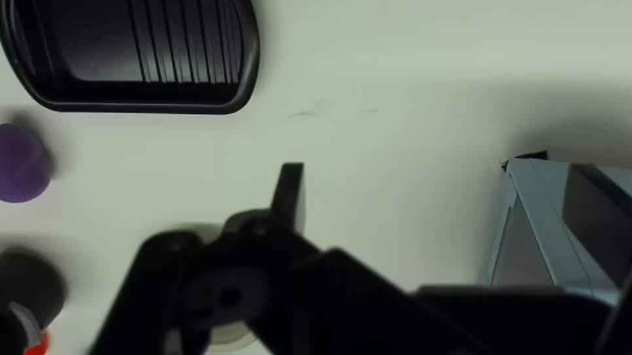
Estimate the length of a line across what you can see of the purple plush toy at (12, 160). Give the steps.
Physical size ~ 8.4 cm
Edge pixels: (12, 124), (12, 202)
Size in the image = 202 - 124 = 78 px
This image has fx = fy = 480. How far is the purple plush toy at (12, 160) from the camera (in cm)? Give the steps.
Distance = focal length * physical size / size in the image = 480 * 8.4 / 78 = 51.7 cm
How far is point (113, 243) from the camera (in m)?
0.591
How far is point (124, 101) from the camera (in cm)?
48.0
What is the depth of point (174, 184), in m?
0.544
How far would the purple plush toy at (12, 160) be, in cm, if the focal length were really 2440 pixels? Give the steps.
Distance = focal length * physical size / size in the image = 2440 * 8.4 / 78 = 262.8 cm
